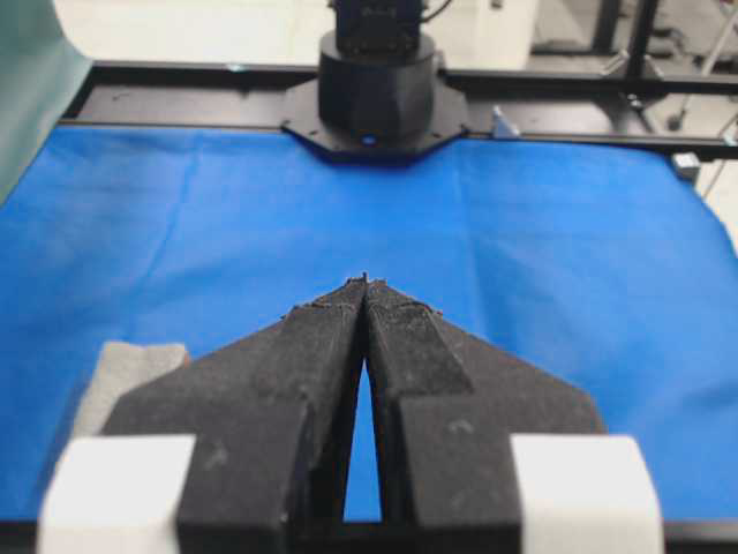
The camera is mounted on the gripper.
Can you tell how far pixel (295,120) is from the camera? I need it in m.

0.780

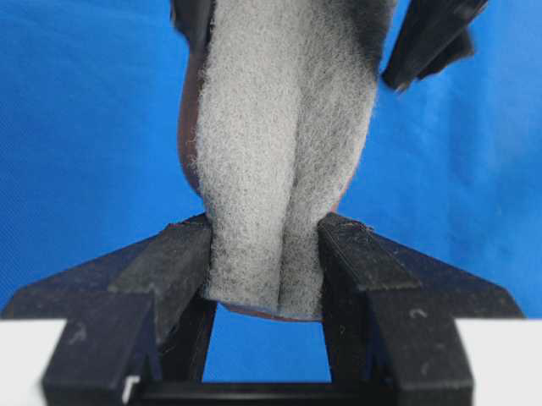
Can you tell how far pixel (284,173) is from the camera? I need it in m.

0.113

